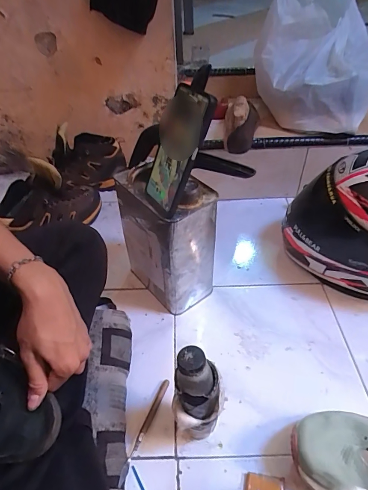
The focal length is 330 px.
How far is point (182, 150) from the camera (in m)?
0.442
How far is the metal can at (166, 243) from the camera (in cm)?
60.2
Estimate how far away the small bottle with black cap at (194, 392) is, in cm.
42.1
